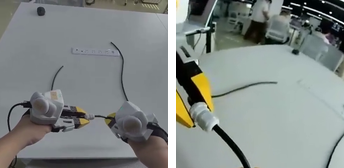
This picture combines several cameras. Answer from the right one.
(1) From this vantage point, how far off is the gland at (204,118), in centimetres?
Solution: 10 cm
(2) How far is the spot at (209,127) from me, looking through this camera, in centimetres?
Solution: 10 cm
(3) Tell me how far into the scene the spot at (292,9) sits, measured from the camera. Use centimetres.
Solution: 407 cm
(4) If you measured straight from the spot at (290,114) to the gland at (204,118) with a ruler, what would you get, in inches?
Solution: 12 in
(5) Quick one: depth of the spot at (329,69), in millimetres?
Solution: 1051 mm
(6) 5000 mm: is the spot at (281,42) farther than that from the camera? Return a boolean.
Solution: false
